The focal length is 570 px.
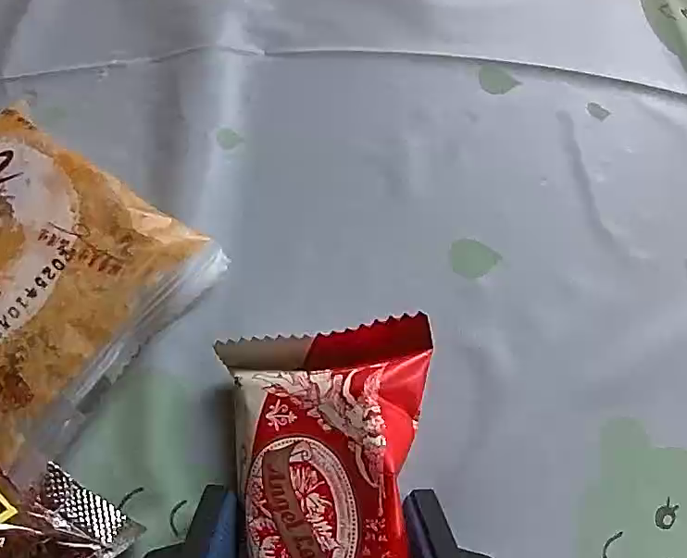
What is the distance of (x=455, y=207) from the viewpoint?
15.1 centimetres

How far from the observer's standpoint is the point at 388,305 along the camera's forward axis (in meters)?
0.139

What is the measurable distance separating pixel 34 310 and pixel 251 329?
0.052 metres

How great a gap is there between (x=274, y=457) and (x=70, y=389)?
0.166ft

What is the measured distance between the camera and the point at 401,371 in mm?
109

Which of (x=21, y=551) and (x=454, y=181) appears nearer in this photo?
(x=21, y=551)

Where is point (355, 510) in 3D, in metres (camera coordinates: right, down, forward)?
(0.002, 0.042, 0.097)

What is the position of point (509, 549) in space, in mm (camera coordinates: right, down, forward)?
(39, 61, 116)

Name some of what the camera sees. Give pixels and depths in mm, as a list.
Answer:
- red-and-white Angel Love packet (329,524): 97 mm

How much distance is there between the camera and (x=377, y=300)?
13.9 centimetres

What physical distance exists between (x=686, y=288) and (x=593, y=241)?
3.3 cm

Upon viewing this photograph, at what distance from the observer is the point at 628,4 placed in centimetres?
19.3

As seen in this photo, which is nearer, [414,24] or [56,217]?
[56,217]

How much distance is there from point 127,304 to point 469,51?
13.2 cm

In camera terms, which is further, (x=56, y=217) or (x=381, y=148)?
(x=381, y=148)

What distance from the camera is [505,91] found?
169 millimetres

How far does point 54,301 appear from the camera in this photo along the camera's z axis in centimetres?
11.8

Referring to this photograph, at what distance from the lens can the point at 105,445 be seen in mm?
121
